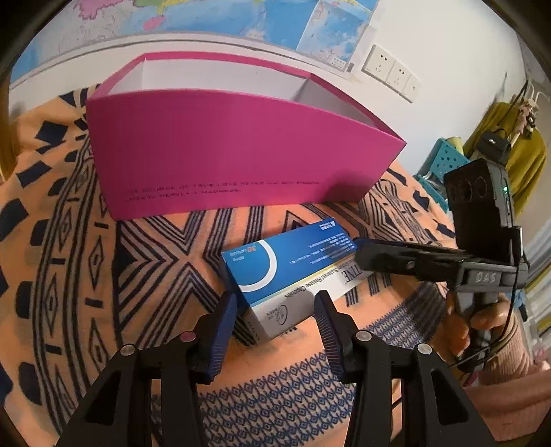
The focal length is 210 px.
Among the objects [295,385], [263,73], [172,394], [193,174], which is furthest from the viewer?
[263,73]

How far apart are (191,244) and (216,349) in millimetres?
97

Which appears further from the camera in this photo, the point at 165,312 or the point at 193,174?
the point at 193,174

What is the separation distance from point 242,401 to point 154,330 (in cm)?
6.8

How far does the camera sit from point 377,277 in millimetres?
195

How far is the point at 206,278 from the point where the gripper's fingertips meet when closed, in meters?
0.051

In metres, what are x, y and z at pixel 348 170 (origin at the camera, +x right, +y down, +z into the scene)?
(0.075, -0.074, 0.203)

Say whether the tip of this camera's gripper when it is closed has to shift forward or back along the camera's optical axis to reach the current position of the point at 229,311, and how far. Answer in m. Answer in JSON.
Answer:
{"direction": "back", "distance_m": 0.027}

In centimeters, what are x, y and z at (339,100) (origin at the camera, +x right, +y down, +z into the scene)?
(9.6, -21.7, 26.2)

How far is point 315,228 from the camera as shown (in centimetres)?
16.6

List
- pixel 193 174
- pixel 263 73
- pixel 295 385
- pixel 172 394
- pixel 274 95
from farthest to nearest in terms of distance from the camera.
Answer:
pixel 274 95 > pixel 263 73 > pixel 193 174 > pixel 295 385 > pixel 172 394

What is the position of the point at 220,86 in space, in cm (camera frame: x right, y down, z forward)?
(-9.2, -25.4, 26.9)

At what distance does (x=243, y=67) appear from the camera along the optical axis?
9.97 inches

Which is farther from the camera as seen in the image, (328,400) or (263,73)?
(263,73)

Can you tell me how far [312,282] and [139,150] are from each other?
14.3 cm

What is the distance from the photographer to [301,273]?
0.138m

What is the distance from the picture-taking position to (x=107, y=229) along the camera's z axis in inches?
5.24

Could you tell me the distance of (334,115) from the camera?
0.136 metres

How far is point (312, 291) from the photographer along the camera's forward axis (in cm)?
13.4

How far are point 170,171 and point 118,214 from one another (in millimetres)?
62

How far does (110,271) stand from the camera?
0.116m

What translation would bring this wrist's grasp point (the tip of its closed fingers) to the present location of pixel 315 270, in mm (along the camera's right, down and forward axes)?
(27, -15, 12)

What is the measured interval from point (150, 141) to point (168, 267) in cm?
8.6

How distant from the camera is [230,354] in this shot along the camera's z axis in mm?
115

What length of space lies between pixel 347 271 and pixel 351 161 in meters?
0.112

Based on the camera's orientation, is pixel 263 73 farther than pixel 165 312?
Yes

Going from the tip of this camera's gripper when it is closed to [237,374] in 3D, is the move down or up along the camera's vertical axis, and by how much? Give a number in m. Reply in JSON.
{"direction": "down", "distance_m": 0.045}
